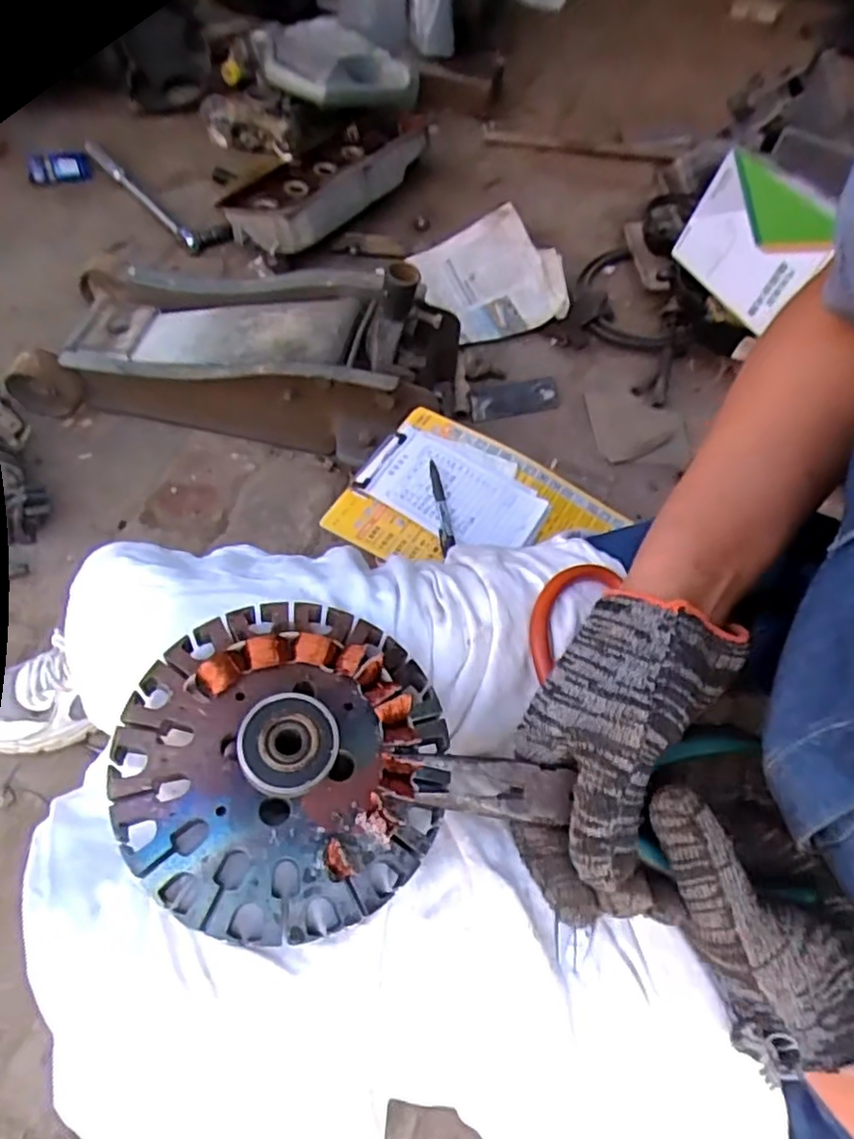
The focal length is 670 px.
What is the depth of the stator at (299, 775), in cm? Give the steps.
Opposite edges: (277, 603), (277, 946)
True span across the line of sight ~ 14.5 cm
Apparent span = 946 - 603 = 343 px
Depth = focal length * true span / apparent span = 670 * 14.5 / 343 = 28.3 cm
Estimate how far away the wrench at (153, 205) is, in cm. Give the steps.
Opposite edges: (84, 148), (231, 239)
True span across the line of sight ~ 30.2 cm
Apparent span = sqrt((231 - 84)**2 + (239 - 148)**2) = 173 px
Depth = focal length * true span / apparent span = 670 * 30.2 / 173 = 117.0 cm
